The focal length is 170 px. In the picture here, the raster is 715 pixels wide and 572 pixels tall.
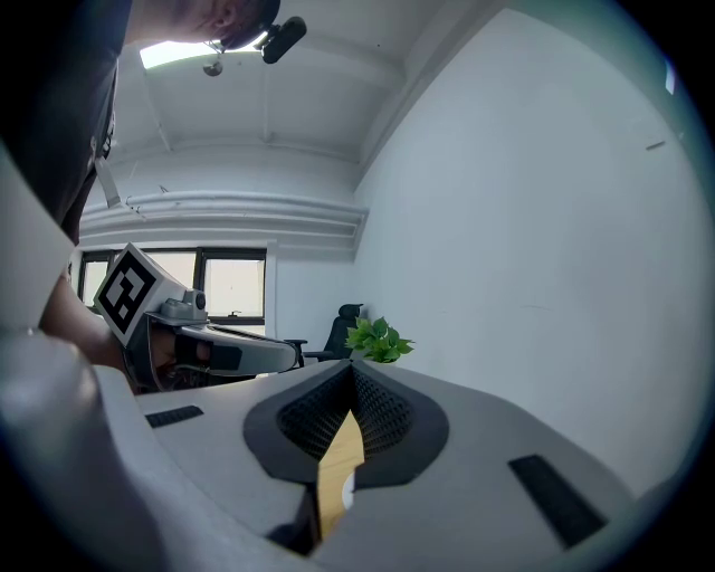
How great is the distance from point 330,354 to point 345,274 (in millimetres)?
1085

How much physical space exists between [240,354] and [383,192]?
63.28 inches

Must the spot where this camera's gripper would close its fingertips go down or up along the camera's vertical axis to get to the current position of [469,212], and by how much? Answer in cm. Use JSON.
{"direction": "up", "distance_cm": 37.8}

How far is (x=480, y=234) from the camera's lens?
0.634 metres

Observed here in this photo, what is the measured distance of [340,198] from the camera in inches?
80.10

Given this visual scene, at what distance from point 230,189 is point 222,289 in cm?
122.5

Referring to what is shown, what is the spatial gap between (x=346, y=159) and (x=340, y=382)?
2.805 meters

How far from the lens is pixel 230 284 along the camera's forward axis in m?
1.844

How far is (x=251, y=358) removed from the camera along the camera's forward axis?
12.6 cm

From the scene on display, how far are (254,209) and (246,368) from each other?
177.6 centimetres

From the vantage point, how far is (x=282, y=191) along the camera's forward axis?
177.3 centimetres

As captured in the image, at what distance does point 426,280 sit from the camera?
97.6 centimetres

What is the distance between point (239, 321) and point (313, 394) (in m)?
2.268

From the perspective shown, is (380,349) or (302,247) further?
(302,247)

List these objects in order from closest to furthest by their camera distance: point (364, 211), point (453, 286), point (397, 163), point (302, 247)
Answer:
point (453, 286)
point (397, 163)
point (364, 211)
point (302, 247)

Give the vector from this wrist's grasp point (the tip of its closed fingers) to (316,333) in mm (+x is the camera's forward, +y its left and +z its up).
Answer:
(1739, 419, -548)

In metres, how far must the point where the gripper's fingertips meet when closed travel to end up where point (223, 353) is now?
0.101

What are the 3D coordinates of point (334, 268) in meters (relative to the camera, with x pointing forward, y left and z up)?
(2.035, 0.238, 0.149)

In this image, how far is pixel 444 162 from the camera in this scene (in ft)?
2.551

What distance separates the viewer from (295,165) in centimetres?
188.7

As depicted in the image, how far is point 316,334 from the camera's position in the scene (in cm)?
184.4

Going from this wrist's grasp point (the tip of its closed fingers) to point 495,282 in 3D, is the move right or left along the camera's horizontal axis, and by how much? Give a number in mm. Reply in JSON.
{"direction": "right", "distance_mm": 595}

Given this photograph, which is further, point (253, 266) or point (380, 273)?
point (253, 266)

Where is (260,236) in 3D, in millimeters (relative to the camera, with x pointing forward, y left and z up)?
(1769, 1077, 516)

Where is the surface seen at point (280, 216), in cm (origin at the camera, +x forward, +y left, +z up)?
(163.2, 77.1, 68.4)

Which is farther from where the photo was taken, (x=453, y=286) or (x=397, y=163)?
(x=397, y=163)

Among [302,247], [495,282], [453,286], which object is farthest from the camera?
[302,247]
